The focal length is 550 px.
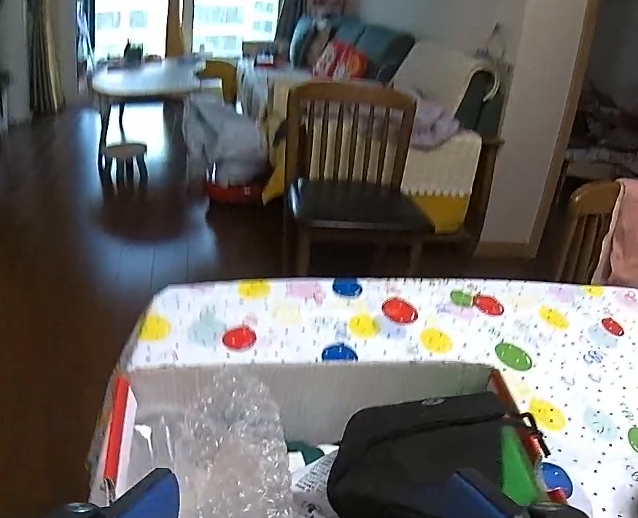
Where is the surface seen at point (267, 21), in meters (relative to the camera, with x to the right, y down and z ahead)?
(-0.443, -2.148, 4.568)

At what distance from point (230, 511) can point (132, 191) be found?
2662mm

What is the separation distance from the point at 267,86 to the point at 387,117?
1253mm

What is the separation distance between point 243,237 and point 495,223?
43.69 inches

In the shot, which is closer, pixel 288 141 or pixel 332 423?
pixel 332 423

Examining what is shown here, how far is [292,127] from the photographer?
1812 mm

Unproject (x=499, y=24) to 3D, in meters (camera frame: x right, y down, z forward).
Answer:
(0.761, -1.036, 2.118)

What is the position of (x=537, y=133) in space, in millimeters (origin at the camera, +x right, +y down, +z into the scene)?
(932, -566, 2190)

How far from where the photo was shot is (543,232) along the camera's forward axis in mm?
2665

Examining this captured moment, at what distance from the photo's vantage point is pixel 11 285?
74.57 inches

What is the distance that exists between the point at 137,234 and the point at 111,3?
3.07 metres

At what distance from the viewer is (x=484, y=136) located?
7.038ft

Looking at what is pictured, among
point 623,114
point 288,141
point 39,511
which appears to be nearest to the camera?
point 39,511

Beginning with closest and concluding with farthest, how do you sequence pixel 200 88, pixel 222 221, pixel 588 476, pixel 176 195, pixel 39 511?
pixel 588 476, pixel 39 511, pixel 222 221, pixel 176 195, pixel 200 88

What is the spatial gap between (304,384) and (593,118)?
3.69 m

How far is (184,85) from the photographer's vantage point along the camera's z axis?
3.07 m

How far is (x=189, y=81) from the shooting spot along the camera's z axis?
3181 millimetres

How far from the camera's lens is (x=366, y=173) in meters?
1.93

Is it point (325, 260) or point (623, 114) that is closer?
point (325, 260)

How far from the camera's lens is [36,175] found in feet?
9.54

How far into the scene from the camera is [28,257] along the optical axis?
2086 millimetres

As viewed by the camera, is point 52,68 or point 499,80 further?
point 52,68

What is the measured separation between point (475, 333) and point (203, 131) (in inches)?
82.69
